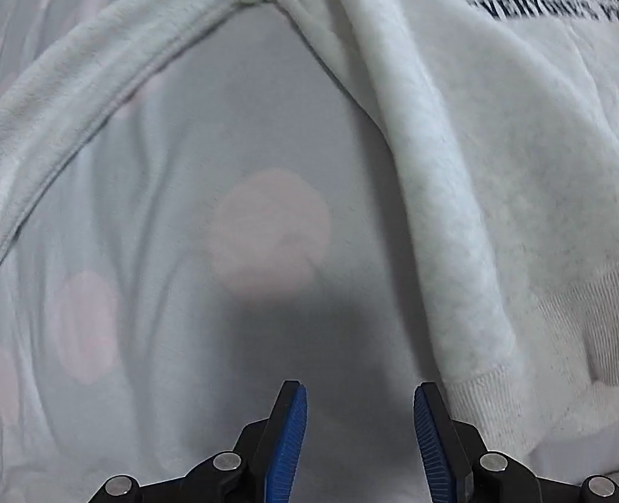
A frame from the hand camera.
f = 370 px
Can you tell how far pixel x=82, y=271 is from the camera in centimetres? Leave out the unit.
22.9
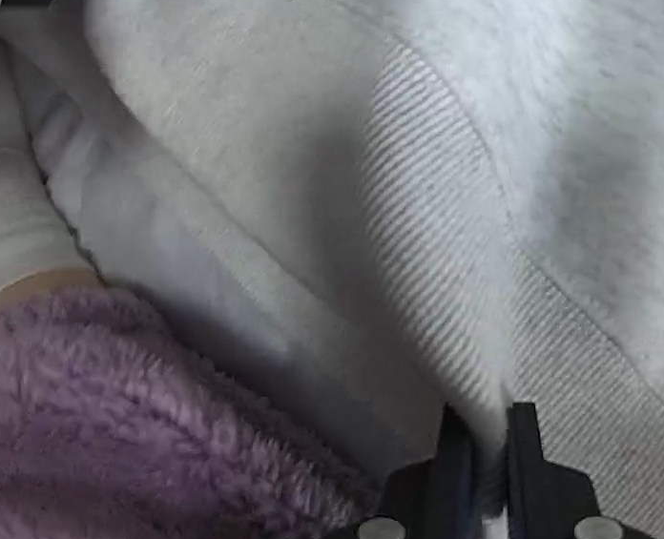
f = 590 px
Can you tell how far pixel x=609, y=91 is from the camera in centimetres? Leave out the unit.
12.8
